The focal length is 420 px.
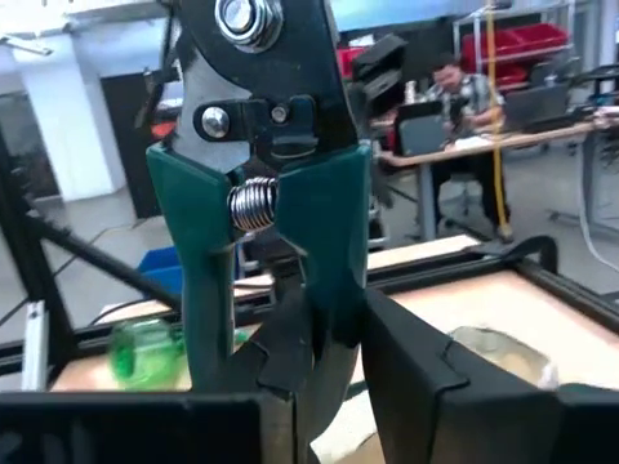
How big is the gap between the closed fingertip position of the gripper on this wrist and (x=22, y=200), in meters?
0.590

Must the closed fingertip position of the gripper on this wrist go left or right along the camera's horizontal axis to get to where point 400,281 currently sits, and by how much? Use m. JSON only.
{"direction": "right", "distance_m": 0.141}

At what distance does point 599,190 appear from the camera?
2827mm

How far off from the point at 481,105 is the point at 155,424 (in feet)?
8.751

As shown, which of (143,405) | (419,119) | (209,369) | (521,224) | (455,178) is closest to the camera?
(143,405)

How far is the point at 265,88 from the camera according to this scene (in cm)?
7.9

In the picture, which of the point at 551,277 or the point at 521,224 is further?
the point at 521,224

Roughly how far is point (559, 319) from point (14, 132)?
216.76 inches

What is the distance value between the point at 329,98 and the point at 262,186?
23 mm

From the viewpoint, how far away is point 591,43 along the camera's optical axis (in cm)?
391.2

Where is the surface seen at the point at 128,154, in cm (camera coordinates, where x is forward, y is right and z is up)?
(413.4, -182.3, 78.5)

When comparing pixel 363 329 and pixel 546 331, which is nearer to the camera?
pixel 363 329

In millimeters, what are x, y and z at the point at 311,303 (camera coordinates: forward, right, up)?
(94, 0, -16)

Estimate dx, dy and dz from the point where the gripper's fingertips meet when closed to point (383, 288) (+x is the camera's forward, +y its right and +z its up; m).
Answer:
(0.567, 0.113, -0.071)

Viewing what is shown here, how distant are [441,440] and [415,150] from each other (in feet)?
7.385

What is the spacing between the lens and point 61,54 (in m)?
4.404

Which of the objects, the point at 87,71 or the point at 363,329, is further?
the point at 87,71

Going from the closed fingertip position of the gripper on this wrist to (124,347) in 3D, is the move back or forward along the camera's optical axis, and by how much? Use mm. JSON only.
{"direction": "forward", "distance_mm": 401}

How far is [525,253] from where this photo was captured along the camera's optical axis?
0.697 m

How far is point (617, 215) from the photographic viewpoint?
2.902 metres

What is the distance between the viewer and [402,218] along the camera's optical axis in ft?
10.365

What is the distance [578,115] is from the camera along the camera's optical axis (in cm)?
248.4

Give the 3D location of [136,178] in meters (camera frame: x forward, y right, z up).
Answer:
(4.180, -1.763, 0.544)

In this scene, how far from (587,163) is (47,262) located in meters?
3.182

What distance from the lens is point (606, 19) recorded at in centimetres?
380.4

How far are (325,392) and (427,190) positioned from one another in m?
2.538

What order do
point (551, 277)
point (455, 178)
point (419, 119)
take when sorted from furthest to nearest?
point (455, 178)
point (419, 119)
point (551, 277)
